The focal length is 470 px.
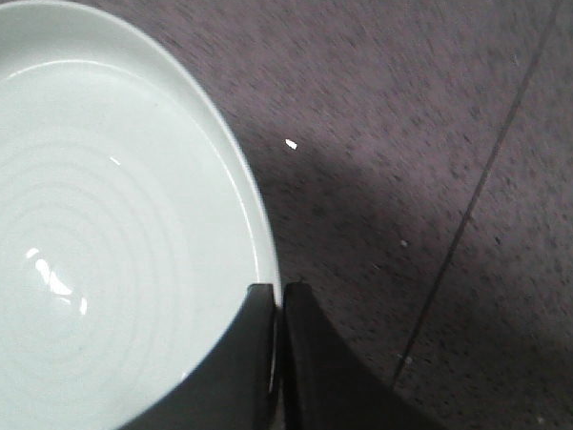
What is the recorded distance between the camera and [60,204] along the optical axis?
15.5 centimetres

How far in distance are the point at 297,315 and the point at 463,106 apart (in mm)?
257

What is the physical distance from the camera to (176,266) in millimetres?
145

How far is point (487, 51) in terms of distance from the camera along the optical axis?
0.319m

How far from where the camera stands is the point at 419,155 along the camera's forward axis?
302 millimetres

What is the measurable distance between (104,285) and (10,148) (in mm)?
60

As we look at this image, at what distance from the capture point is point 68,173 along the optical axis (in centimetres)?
15.5

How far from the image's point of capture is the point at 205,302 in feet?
0.468

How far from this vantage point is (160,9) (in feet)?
1.245

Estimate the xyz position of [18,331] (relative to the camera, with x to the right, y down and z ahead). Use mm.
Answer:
(-87, 38, 155)

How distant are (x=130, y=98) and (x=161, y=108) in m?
0.012

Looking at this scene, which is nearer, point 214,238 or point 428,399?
point 214,238

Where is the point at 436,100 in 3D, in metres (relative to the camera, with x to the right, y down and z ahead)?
(0.100, -0.076, 0.313)

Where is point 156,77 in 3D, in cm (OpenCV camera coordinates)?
(-4.1, -4.4, 14.9)

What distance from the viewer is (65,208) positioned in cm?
15.4

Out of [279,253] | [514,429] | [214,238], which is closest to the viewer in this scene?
[214,238]

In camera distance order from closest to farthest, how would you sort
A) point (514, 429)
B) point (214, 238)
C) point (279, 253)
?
point (214, 238) → point (514, 429) → point (279, 253)

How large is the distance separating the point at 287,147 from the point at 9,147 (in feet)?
0.613

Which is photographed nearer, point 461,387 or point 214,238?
point 214,238

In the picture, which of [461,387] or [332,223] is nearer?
[461,387]

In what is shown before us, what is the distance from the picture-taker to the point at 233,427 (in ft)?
0.200

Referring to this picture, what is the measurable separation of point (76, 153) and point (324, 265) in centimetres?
17.3

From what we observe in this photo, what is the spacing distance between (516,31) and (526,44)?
0.039 feet
